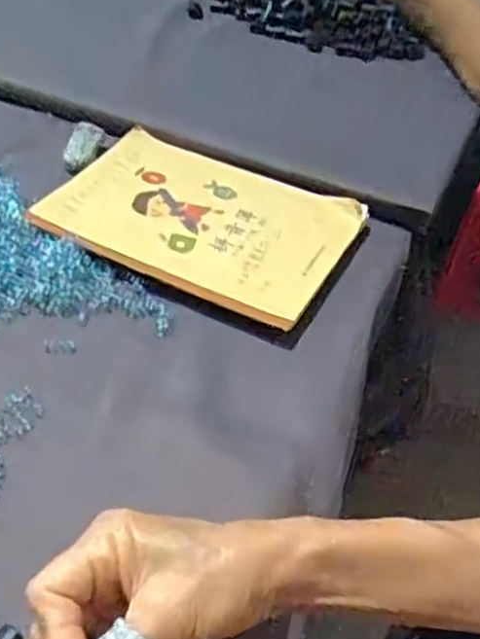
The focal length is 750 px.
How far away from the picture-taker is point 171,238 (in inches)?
21.24

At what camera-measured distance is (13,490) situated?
40.9 centimetres

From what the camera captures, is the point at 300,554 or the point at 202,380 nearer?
the point at 300,554

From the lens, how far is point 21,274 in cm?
50.9

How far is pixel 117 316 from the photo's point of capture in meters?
0.502

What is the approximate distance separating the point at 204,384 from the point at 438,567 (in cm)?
19.0

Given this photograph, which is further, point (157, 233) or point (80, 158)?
point (80, 158)

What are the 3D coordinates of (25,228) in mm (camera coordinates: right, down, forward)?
(-148, -63, 535)

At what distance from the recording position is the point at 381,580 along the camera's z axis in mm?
335

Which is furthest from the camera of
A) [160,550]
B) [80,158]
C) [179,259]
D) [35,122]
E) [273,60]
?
[273,60]

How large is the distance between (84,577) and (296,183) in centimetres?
37.0

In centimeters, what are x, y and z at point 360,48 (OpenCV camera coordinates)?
(12.2, -27.3, 75.9)

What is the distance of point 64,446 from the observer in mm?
432

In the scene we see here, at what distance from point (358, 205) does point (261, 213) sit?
0.241 ft

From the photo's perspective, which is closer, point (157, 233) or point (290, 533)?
point (290, 533)

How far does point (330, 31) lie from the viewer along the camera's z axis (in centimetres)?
75.8

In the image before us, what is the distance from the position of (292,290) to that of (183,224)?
3.91 inches

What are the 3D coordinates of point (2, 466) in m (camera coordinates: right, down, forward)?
(-0.129, 0.080, 0.416)

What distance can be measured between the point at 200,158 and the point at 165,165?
30 mm

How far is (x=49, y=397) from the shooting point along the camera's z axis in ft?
1.501

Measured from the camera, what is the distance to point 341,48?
0.752m

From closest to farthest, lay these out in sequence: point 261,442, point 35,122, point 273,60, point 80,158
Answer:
point 261,442 < point 80,158 < point 35,122 < point 273,60

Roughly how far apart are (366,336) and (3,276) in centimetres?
24.4
